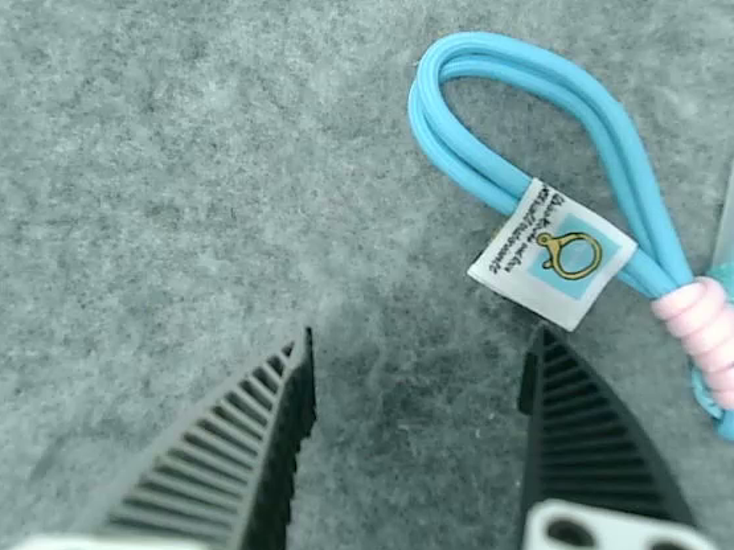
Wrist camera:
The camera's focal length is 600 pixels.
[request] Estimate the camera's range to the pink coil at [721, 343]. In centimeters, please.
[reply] around 13.3 centimeters
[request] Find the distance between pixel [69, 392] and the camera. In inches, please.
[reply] around 5.6 inches
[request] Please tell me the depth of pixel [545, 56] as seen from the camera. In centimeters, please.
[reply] around 14.4 centimeters
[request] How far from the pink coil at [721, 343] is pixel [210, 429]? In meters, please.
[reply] around 0.111 meters
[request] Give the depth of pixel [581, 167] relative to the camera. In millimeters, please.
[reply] around 149 millimeters
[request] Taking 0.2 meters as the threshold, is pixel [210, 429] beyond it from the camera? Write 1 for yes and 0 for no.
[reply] 0
